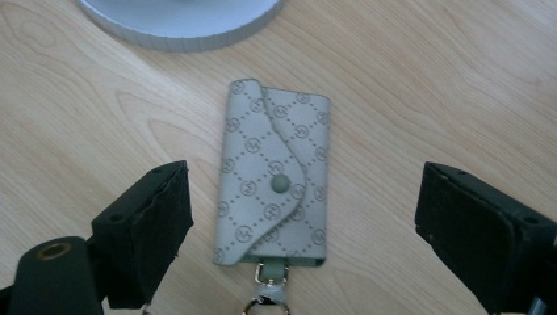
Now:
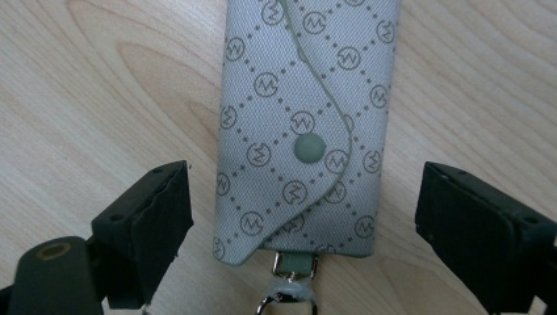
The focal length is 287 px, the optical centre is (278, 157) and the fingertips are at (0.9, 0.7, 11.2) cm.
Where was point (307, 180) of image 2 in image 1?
[280, 203]
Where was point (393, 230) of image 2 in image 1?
[339, 247]
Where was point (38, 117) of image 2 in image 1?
[82, 168]
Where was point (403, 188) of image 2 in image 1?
[343, 217]
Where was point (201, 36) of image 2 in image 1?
[209, 119]
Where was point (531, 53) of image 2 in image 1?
[408, 132]
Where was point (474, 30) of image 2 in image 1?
[375, 119]
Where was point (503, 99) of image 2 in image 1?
[397, 158]
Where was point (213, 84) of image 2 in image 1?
[215, 150]
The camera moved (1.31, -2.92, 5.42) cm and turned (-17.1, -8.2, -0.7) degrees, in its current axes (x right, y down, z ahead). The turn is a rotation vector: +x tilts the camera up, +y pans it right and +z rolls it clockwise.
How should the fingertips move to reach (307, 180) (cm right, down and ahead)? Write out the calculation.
Match in image 1: (280, 203)
Lens distortion: small
Without the rotation = (280, 203) rotated by (17.1, 8.2, 0.7) degrees = (322, 117)
Parallax in y = 117 - 180 = -63 px
Pixels from centre = 117 - 157 = -40 px
Depth = (focal length * move down - pixels from centre * move ahead) / parallax = (287 * (-2.92) - (-40) * 5.42) / (-63) = (-838.04 - (-216.8)) / (-63) = -621.24 / (-63) = 9.9 cm
Right of the camera = (x - centre x) * depth / focal length = (307 - 278) * 9.9 / 287 = 1.0 cm
Down from the camera = (y - centre y) * depth / focal length = (180 - 157) * 9.9 / 287 = 0.8 cm
Offset = (right, down, depth) - fingertips = (1.0, 0.8, 9.9) - (0.9, 0.7, 11.2) = (0.1, 0.1, -1.3) cm
Would closing now pinch that exact spot? yes
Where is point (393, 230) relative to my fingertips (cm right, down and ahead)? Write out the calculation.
Match in image 1: (339, 247)
Lens distortion: small
Without the rotation = (339, 247) rotated by (17.1, 8.2, 0.7) degrees = (379, 161)
Parallax in y = 161 - 230 = -69 px
Pixels from centre = 161 - 157 = 4 px
Depth = (focal length * move down - pixels from centre * move ahead) / parallax = (287 * (-2.92) - 4 * 5.42) / (-69) = (-838.04 - 21.68) / (-69) = -859.72 / (-69) = 12.5 cm
Right of the camera = (x - centre x) * depth / focal length = (393 - 278) * 12.5 / 287 = 5.0 cm
Down from the camera = (y - centre y) * depth / focal length = (230 - 157) * 12.5 / 287 = 3.2 cm
Offset = (right, down, depth) - fingertips = (5.0, 3.2, 12.5) - (0.9, 0.7, 11.2) = (4.1, 2.5, 1.3) cm
Would closing now pinch that exact spot? no
